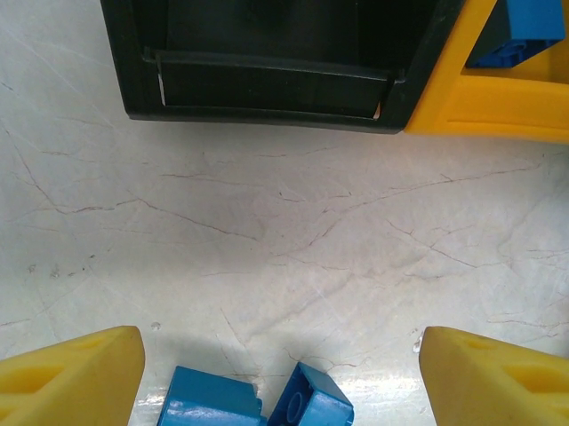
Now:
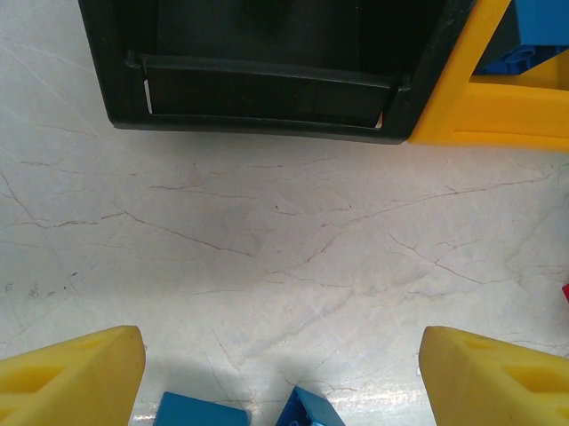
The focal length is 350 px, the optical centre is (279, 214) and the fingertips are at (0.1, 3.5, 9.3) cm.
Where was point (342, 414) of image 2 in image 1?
[343, 387]
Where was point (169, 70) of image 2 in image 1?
[181, 65]
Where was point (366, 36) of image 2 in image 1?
[365, 31]
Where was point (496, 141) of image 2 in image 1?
[488, 131]
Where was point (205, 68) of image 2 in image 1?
[215, 63]
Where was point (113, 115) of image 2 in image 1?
[129, 107]
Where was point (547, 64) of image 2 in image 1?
[538, 57]
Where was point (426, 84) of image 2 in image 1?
[420, 77]
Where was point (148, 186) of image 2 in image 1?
[160, 174]
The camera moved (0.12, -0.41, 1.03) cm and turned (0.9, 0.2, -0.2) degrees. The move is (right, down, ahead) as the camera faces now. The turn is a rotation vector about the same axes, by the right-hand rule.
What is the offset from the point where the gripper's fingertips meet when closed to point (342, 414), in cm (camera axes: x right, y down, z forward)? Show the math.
Same point in image 1: (343, 387)
Lens distortion: small
Corrected for the turn = (343, 387) rotated by (-0.9, -0.2, 0.2) degrees = (342, 394)
Shift in y = 394 - 414 = -20 px
Pixels from centre = 394 - 214 = 180 px
Depth = (focal length * move down - pixels from centre * move ahead) / shift = (350 * (-0.41) - 180 * 1.03) / (-20) = (-143.5 - 185.4) / (-20) = -328.9 / (-20) = 16.4 cm
Right of the camera = (x - centre x) * depth / focal length = (342 - 279) * 16.4 / 350 = 3.0 cm
Down from the camera = (y - centre y) * depth / focal length = (414 - 214) * 16.4 / 350 = 9.4 cm
From the fingertips = (right, down, depth) - fingertips = (3.0, 9.4, 16.4) - (0.1, 3.5, 9.3) = (2.9, 5.9, 7.1) cm
Between the fingers? no
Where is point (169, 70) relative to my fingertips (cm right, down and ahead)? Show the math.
Same point in image 1: (181, 65)
Lens distortion: small
Corrected for the turn = (181, 65) rotated by (-0.9, -0.2, 0.2) degrees = (181, 71)
Shift in x = 181 - 169 = 12 px
Pixels from centre = 181 - 279 = -98 px
Depth = (focal length * move right - pixels from centre * move ahead) / shift = (350 * 0.12 - (-98) * 1.03) / 12 = (42 - (-100.94)) / 12 = 142.94 / 12 = 11.9 cm
Right of the camera = (x - centre x) * depth / focal length = (169 - 279) * 11.9 / 350 = -3.7 cm
Down from the camera = (y - centre y) * depth / focal length = (70 - 214) * 11.9 / 350 = -4.9 cm
From the fingertips = (right, down, depth) - fingertips = (-3.7, -4.9, 11.9) - (0.1, 3.5, 9.3) = (-3.8, -8.4, 2.6) cm
Between the fingers? no
